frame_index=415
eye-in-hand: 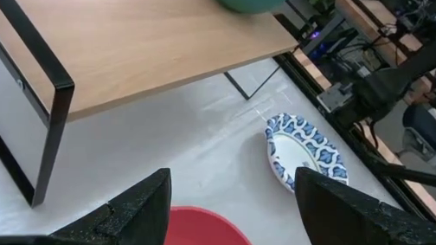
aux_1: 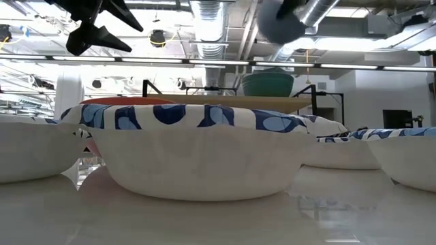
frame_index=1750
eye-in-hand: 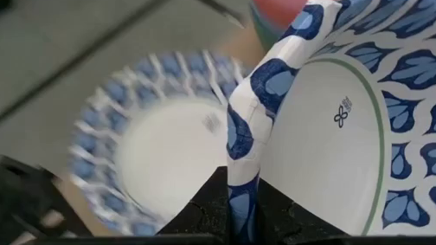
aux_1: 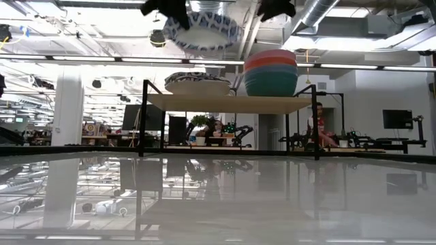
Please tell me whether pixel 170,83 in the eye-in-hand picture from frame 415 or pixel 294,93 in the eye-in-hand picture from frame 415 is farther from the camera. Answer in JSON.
{"result": "pixel 294,93 in the eye-in-hand picture from frame 415"}
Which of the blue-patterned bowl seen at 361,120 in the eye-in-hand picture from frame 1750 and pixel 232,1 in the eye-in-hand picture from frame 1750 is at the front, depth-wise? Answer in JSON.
{"result": "blue-patterned bowl seen at 361,120 in the eye-in-hand picture from frame 1750"}
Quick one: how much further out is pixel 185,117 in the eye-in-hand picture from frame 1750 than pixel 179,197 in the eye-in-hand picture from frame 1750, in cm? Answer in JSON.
{"result_cm": 4.5}
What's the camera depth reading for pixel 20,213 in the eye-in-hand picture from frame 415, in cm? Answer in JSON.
{"result_cm": 25.6}
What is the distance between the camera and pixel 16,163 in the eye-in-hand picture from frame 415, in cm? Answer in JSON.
{"result_cm": 27.7}
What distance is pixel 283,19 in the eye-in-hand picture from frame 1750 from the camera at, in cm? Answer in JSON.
{"result_cm": 24.7}
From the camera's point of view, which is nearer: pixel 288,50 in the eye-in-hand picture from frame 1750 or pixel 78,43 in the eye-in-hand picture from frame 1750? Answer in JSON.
{"result": "pixel 288,50 in the eye-in-hand picture from frame 1750"}
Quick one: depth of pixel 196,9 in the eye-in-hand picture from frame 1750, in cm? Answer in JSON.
{"result_cm": 183.9}
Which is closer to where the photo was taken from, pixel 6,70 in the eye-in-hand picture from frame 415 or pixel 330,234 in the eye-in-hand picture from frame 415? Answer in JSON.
{"result": "pixel 330,234 in the eye-in-hand picture from frame 415"}
